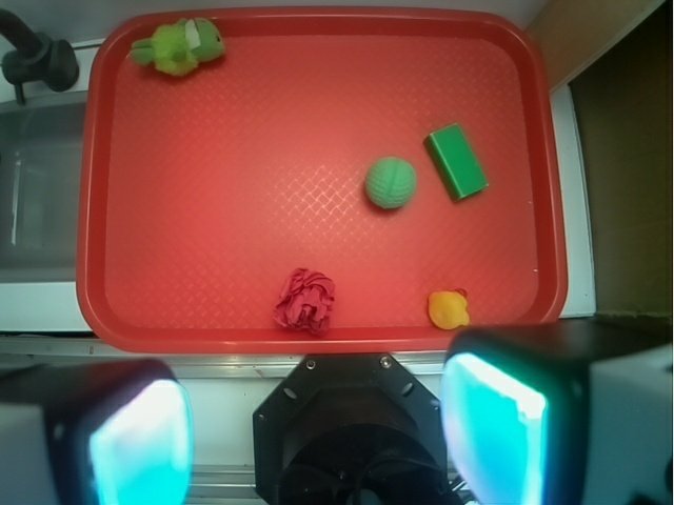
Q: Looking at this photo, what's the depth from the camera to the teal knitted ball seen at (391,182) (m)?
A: 0.282 m.
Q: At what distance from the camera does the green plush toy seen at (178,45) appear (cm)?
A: The camera is 29.3 cm from the green plush toy seen at (178,45).
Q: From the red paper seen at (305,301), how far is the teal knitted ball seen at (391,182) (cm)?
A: The distance is about 11.8 cm.
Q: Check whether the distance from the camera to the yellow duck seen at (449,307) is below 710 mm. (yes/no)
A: yes
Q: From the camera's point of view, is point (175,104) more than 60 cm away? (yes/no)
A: no
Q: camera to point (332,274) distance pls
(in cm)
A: Its depth is about 30.0 cm.
